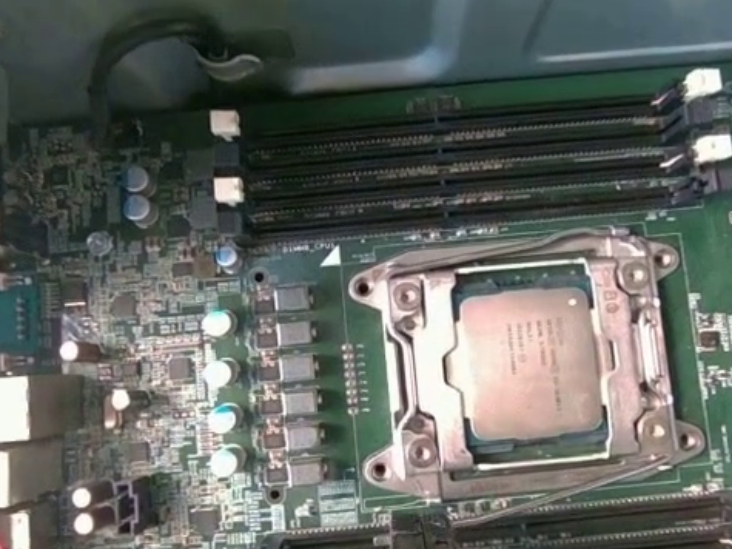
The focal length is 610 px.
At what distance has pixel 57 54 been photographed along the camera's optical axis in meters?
0.166

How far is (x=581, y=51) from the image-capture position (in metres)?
0.188

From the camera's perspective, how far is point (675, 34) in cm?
18.2

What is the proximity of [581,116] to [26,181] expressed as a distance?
17.8 cm

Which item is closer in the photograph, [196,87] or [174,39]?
[174,39]

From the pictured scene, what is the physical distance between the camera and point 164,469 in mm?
184

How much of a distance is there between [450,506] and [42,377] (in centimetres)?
12.1

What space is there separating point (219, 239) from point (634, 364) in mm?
132

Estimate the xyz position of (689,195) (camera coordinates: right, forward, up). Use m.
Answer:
(0.098, 0.181, 0.024)

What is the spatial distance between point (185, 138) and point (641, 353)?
0.516ft

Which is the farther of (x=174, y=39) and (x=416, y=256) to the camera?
(x=416, y=256)

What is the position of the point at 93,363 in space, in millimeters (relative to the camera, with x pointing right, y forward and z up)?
(-84, 189, -28)

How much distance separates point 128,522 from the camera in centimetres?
17.1

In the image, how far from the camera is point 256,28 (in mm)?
169

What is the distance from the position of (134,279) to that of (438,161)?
10.2 cm

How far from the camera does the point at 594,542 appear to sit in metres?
0.172

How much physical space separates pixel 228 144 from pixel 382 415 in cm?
9.2

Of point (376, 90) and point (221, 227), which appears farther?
point (376, 90)

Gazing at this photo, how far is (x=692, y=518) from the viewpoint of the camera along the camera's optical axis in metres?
0.172

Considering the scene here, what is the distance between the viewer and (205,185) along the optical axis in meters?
0.197

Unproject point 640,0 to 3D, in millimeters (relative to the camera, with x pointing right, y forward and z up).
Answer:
(74, 164, 74)
